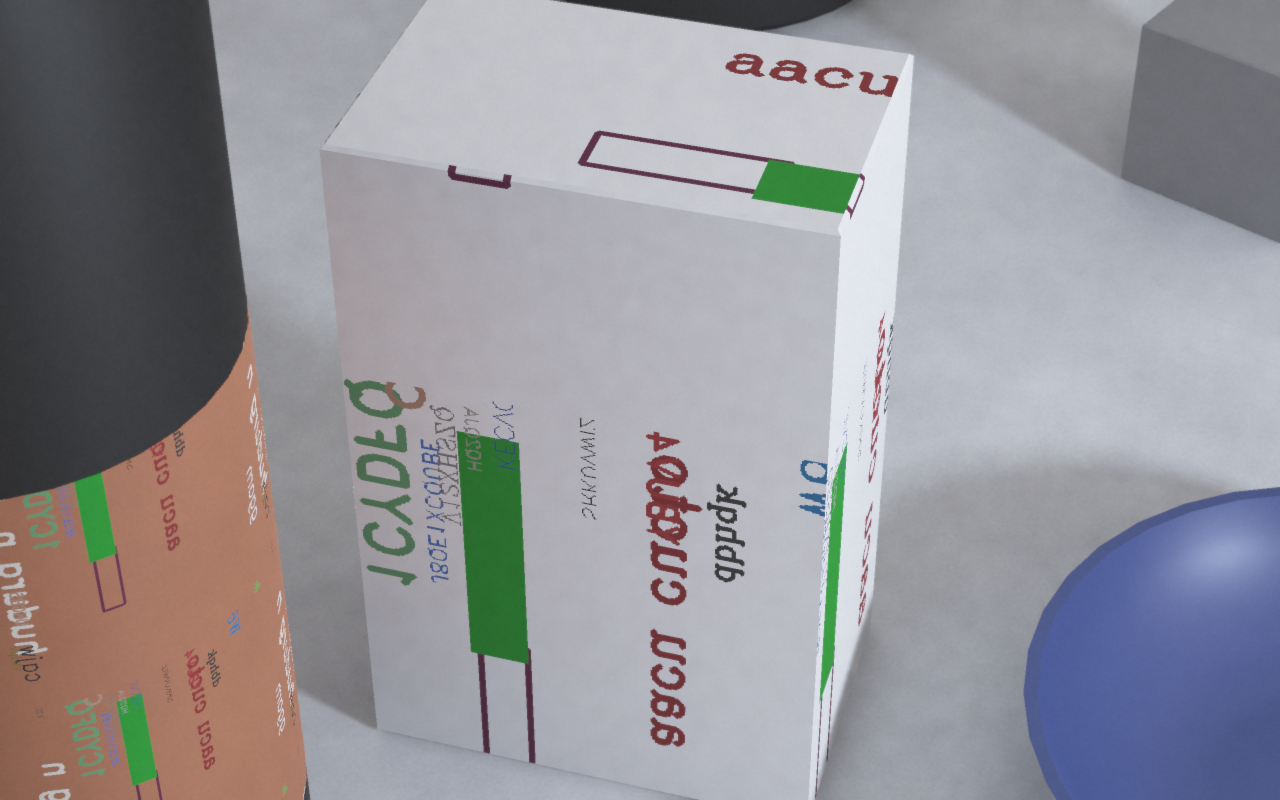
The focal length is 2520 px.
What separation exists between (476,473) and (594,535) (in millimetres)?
27

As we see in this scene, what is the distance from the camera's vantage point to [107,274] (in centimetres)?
38.4

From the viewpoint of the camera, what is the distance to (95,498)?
40.5 centimetres

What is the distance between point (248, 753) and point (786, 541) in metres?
0.113

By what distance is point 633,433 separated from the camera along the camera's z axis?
1.616 ft

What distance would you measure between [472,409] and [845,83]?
0.097 metres

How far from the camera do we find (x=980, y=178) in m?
0.742

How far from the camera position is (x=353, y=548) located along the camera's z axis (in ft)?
2.028

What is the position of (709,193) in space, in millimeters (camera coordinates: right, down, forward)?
(13, -38, 458)

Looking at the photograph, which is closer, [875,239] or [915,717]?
[875,239]

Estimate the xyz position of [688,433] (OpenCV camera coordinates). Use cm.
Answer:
(0.9, 0.6, 48.8)

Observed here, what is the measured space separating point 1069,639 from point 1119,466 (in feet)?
0.313

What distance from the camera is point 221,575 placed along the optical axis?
43.8 centimetres

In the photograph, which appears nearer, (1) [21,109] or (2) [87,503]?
(1) [21,109]

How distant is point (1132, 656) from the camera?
1.865ft

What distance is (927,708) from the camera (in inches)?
22.66

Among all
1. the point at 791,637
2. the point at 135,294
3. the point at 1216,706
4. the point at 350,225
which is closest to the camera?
the point at 135,294
